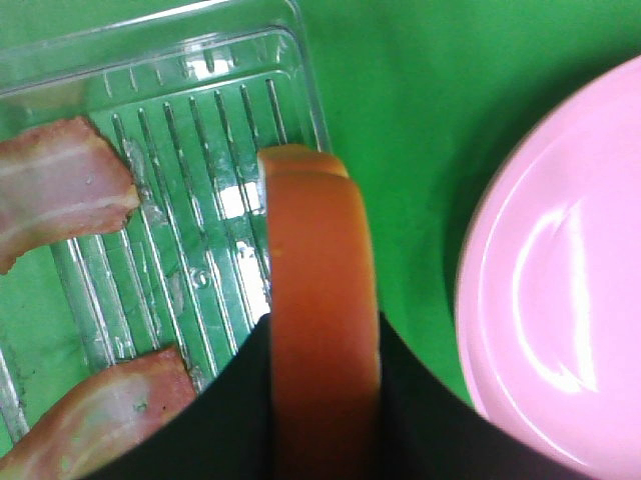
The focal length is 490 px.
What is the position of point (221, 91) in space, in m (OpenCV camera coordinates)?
(-0.040, -0.053, 0.207)

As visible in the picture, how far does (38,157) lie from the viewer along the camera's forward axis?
200 mm

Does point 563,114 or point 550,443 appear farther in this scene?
point 550,443

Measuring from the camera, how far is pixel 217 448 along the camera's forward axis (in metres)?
0.066

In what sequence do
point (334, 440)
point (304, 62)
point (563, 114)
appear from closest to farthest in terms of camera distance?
point (334, 440), point (563, 114), point (304, 62)

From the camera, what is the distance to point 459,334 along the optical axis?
0.195 metres

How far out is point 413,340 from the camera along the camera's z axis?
22.6 cm

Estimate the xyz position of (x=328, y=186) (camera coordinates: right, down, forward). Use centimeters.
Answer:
(0.2, -0.6, 9.2)

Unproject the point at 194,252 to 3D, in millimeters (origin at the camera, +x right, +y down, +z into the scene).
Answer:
(-54, 15, 217)

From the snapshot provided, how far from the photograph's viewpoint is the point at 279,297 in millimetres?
82

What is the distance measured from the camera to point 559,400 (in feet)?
0.735

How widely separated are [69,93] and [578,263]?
0.741 ft

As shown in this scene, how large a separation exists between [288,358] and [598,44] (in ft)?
0.658

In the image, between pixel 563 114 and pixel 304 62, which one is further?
pixel 304 62

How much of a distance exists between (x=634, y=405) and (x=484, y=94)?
0.158 metres

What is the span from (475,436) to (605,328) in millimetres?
186

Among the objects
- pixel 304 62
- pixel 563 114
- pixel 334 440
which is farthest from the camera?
pixel 304 62

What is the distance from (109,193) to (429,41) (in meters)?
0.148

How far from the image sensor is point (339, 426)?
0.079m

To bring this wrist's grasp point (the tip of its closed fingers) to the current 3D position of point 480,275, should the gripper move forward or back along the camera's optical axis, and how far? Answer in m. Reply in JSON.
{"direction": "forward", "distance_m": 0.081}

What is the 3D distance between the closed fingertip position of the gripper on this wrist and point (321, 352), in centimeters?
4.2

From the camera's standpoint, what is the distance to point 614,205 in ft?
0.692

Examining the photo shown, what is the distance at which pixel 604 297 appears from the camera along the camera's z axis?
21.8cm

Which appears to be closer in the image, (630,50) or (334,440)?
(334,440)

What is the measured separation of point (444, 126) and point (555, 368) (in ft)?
0.390

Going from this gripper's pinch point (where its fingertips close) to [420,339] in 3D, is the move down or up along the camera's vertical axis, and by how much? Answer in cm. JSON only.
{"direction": "down", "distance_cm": 2.4}

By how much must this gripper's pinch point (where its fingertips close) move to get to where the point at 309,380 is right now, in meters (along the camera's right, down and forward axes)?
(-0.001, -0.006, -0.042)
